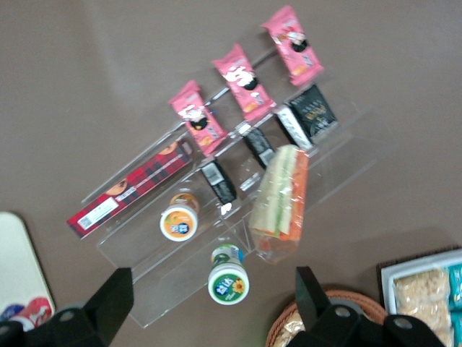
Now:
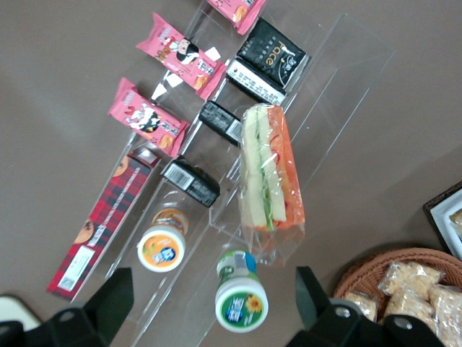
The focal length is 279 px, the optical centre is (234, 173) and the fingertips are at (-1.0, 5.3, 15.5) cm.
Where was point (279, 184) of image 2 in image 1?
[289, 207]
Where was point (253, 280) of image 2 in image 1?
[243, 270]
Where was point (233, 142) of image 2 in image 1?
[261, 164]
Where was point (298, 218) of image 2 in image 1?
[295, 236]
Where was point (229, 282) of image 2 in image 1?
[226, 264]
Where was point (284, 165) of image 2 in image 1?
[297, 196]
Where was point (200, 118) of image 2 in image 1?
[244, 137]
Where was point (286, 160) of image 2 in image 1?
[300, 194]
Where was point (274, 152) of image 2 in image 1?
[293, 184]
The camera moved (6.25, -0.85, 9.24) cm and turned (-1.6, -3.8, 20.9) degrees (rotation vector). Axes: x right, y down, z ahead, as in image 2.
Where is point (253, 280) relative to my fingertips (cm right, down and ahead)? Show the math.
In image 1: (243, 270)
Lens distortion: small
With the camera's turn undone = (243, 270) rotated by (1.6, 3.8, -20.9) degrees = (294, 249)
Disparity in x = 294 − 253 = 41 px
Pixels from centre = 294 − 234 = 60 px
Depth = (focal length × move right − pixels from centre × move ahead) ÷ disparity = (279 × 6.25 − 60 × 9.24) ÷ 41 = (1743.75 − 554.4) ÷ 41 = 1189.35 ÷ 41 = 29.0 cm
Right of the camera = (x − centre x) × depth ÷ focal length = (253 − 234) × 29.0 ÷ 279 = 2.0 cm
Down from the camera = (y − centre y) × depth ÷ focal length = (280 − 173) × 29.0 ÷ 279 = 11.1 cm
From the fingertips = (right, down, depth) − fingertips = (2.0, 11.1, 29.0) − (-1.0, 5.3, 15.5) = (3.0, 5.8, 13.5) cm
Would closing now pinch that exact spot? no
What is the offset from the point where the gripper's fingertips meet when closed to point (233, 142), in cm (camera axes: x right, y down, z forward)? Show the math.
In image 1: (261, 164)
Lens distortion: small
With the camera's turn undone = (261, 164) rotated by (1.6, 3.8, -20.9) degrees = (273, 144)
Disparity in x = 273 − 233 = 40 px
Pixels from centre = 273 − 234 = 39 px
Depth = (focal length × move right − pixels from centre × move ahead) ÷ disparity = (279 × 6.25 − 39 × 9.24) ÷ 40 = (1743.75 − 360.36) ÷ 40 = 1383.39 ÷ 40 = 34.6 cm
Right of the camera = (x − centre x) × depth ÷ focal length = (233 − 234) × 34.6 ÷ 279 = -0.1 cm
Down from the camera = (y − centre y) × depth ÷ focal length = (142 − 173) × 34.6 ÷ 279 = -3.8 cm
From the fingertips = (right, down, depth) − fingertips = (-0.1, -3.8, 34.6) − (-1.0, 5.3, 15.5) = (0.9, -9.1, 19.1) cm
Would closing now pinch that exact spot? no
